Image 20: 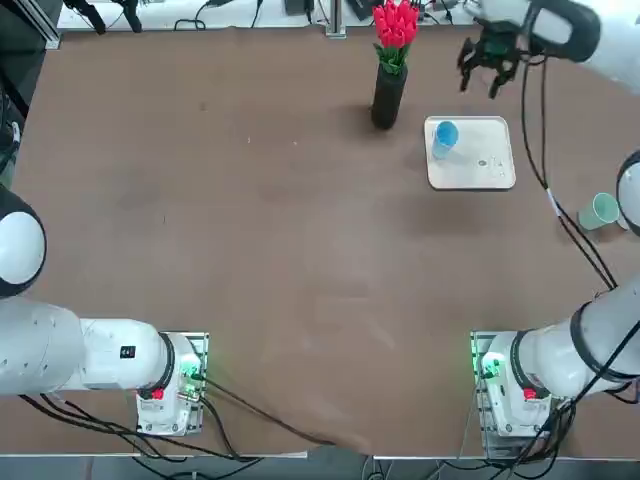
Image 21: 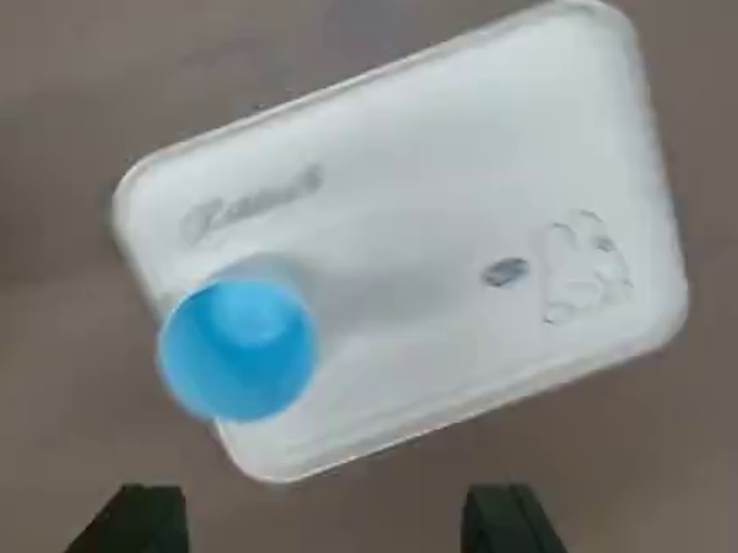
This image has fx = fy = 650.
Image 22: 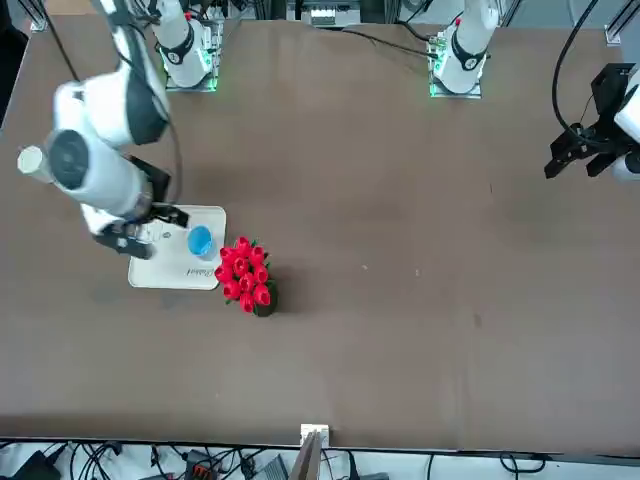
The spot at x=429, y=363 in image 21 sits 41 cm from the camera.
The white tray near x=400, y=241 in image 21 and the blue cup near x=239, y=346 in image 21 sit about 11 cm from each other.
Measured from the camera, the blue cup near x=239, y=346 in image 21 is 38 cm away.
